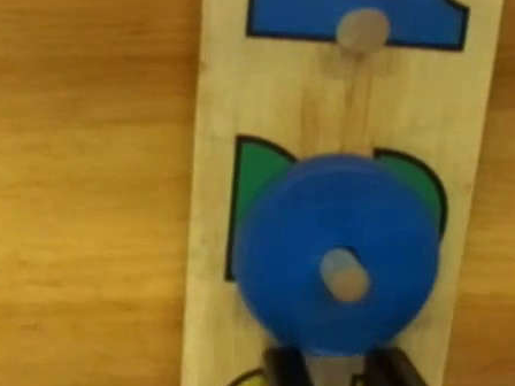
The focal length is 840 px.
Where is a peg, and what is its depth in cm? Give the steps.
Location: (345, 276)
Edges: (328, 253), (359, 300)
Size in pixels = sqrt((359 - 328)^2 + (300 - 253)^2) = 56 px
Actual size: about 1.1 cm
Depth = focal length * actual size / size in pixels = 840 * 1.1 / 56 = 16.5 cm
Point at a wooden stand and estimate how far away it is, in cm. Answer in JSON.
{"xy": [436, 110], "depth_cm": 16.8}
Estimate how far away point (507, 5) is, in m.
0.164
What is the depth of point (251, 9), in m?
0.162
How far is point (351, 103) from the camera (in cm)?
16.7
